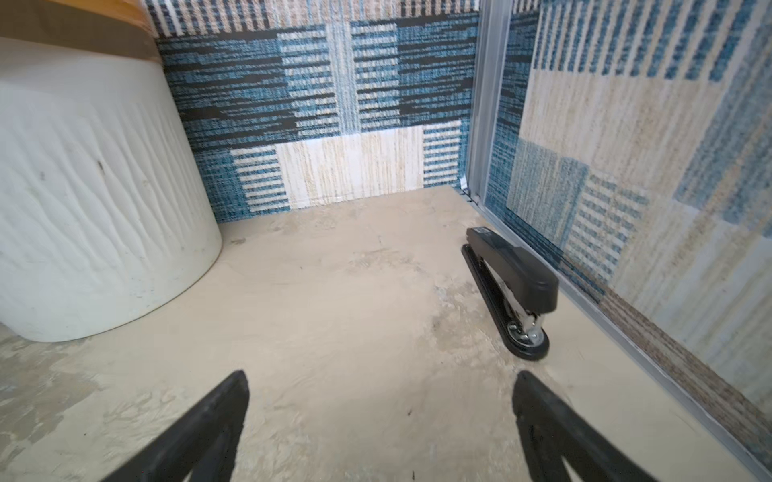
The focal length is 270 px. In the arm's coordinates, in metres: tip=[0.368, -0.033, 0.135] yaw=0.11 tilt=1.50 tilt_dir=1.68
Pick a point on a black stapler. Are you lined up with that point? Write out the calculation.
Black stapler: pixel (514, 283)
Spot straight below the gripper: below the picture
Offset right in the picture ~ 0.110 m
Offset up in the picture ~ 0.122 m
Picture right, in the arm's axes = (cos(yaw), sin(yaw)) = (cos(0.11), sin(0.11)) = (0.994, 0.110)
Picture up, in the arm's axes = (-sin(yaw), cos(yaw)) = (-0.110, 0.994)
Move = offset right * picture right + offset up * picture up = 0.110 * (0.994, 0.110) + 0.122 * (-0.110, 0.994) = (0.096, 0.133) m
New position = tip + move = (0.368, -0.033) + (0.096, 0.133) = (0.464, 0.100) m
Length of the move = sqrt(0.096**2 + 0.133**2) = 0.164 m
Lined up (within 0.02 m)? 0.164 >= 0.02, so no
